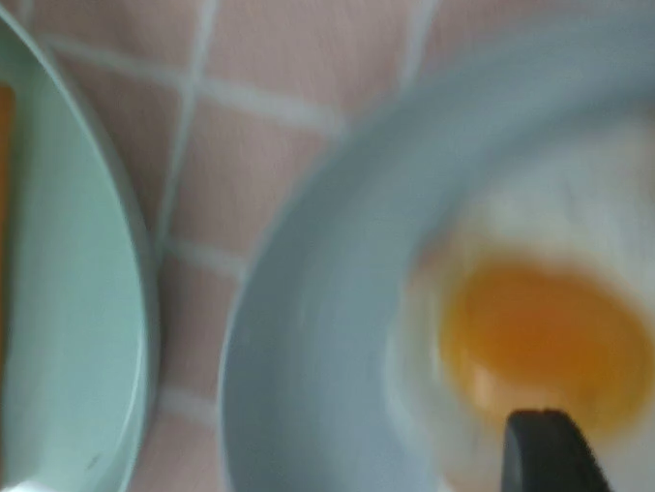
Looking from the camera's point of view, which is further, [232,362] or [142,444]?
[142,444]

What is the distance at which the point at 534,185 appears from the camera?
0.175 metres

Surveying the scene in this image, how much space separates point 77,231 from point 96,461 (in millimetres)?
61

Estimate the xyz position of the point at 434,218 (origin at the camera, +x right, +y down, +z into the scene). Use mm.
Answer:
(23, -6, 187)

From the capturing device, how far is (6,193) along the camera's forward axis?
0.737 ft

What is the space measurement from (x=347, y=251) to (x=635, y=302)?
0.202ft

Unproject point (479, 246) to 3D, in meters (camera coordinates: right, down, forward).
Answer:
(0.031, 0.000, 0.178)

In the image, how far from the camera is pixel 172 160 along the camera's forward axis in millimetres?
210

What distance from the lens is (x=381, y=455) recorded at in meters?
0.200

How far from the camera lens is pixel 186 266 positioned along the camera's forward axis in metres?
0.212

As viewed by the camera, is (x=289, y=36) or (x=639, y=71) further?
(x=289, y=36)

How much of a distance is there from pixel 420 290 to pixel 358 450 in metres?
0.043

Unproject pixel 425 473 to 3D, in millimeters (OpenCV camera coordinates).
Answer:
(21, 49, 191)

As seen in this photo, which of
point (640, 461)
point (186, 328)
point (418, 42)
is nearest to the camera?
point (640, 461)

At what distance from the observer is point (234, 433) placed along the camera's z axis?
20.1 cm

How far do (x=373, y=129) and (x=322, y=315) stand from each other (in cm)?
4.4

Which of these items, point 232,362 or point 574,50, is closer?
point 574,50

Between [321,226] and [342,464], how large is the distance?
0.057 m

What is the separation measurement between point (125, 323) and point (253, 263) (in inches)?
1.78

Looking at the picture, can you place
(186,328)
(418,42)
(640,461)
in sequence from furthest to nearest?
(186,328) > (418,42) > (640,461)

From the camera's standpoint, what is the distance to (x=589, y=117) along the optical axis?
0.172 meters

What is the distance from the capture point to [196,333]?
21.4 cm

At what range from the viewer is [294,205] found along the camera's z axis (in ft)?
0.612
